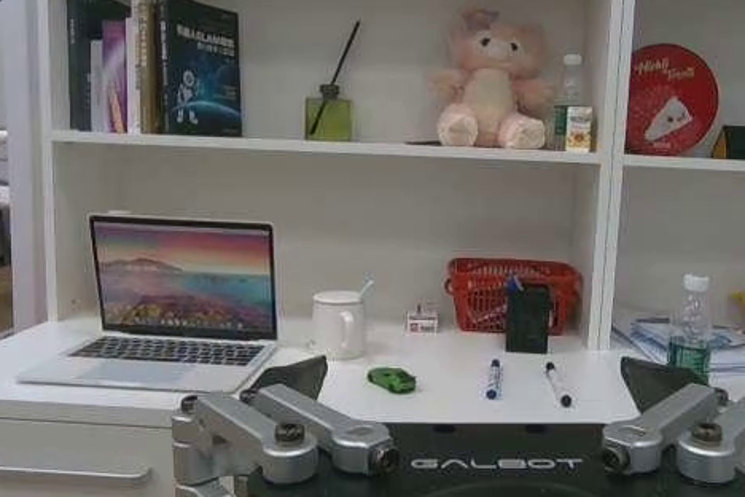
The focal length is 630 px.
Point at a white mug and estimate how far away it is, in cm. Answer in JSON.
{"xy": [338, 324], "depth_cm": 97.6}
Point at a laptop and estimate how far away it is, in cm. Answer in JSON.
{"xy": [183, 285], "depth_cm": 100.9}
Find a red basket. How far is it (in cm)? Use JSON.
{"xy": [476, 297], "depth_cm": 116.0}
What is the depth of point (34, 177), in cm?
133.8
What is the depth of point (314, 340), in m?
1.00
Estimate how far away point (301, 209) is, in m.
1.33
